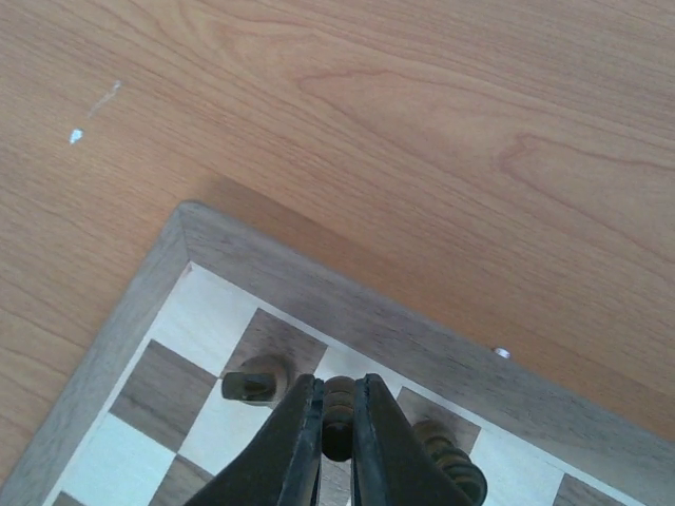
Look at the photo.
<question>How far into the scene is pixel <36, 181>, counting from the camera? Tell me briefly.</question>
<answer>Relative to the camera, pixel <36, 181> sits at a depth of 20.2 cm.</answer>
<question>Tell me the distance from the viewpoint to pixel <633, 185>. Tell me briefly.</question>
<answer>The estimated depth of pixel <633, 185> from the camera is 18.7 cm.</answer>
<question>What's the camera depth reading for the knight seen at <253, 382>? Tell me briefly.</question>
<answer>The knight seen at <253, 382> has a depth from the camera of 11.8 cm.</answer>
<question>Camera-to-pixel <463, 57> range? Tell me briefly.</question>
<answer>Pixel <463, 57> appears at a camera distance of 20.5 cm.</answer>
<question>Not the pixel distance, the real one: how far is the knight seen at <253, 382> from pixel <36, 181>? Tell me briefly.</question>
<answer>The Euclidean distance from the knight seen at <253, 382> to pixel <36, 181> measures 16.7 cm.</answer>
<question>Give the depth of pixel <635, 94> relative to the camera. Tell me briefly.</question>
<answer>Pixel <635, 94> lies at roughly 19.6 cm from the camera.</answer>
